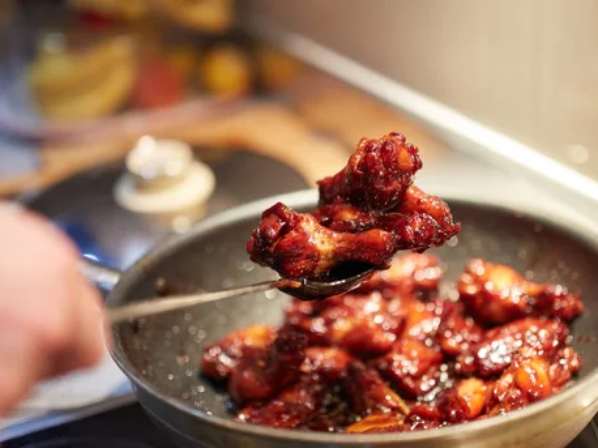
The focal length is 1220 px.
1. What distance is the metal spoon from the camera at?
26.9 in
2. In this picture, how far from the camera is the pile of chicken pieces?
28.9 in
3. depth from camera for the spot at (111,239)
39.5 in
